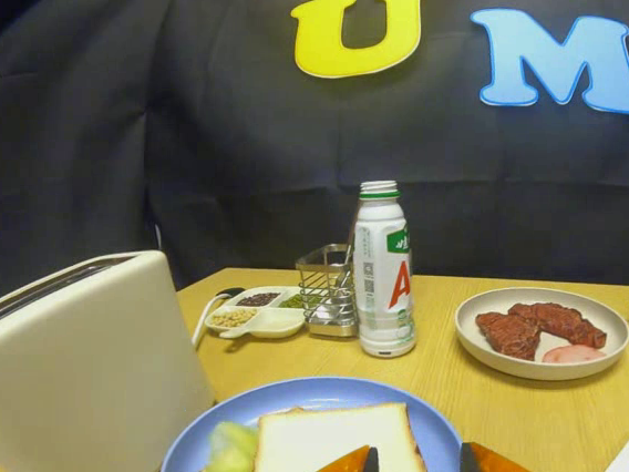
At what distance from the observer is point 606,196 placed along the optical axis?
0.495 meters

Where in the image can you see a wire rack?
[327, 287]

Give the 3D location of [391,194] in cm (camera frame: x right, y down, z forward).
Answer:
(7.1, -4.6, 33.4)

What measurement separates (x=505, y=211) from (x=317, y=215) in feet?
1.187

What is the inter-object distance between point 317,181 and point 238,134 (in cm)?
23.3

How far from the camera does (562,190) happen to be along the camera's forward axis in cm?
53.4

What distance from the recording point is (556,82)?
0.508 m

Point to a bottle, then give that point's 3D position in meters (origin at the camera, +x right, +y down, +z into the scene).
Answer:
(383, 270), at (0.066, 0.038, 0.334)

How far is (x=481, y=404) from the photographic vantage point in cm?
23.6

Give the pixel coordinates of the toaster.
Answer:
(78, 381)

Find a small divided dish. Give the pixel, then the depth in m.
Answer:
[255,316], 0.451 m

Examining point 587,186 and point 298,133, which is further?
point 298,133

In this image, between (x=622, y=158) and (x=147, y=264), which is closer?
(x=147, y=264)

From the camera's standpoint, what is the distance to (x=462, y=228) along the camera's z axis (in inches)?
24.33

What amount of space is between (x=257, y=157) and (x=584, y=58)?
710 millimetres

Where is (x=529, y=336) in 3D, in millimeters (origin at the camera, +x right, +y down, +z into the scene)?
(217, 114, 302)

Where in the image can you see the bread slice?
(331, 448)

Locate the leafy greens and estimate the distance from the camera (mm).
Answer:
[230,464], 170 mm

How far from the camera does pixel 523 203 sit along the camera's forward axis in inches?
22.38

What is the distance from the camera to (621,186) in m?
0.478

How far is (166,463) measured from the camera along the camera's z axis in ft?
0.541

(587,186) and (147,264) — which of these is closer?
(147,264)

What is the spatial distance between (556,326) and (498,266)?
293mm
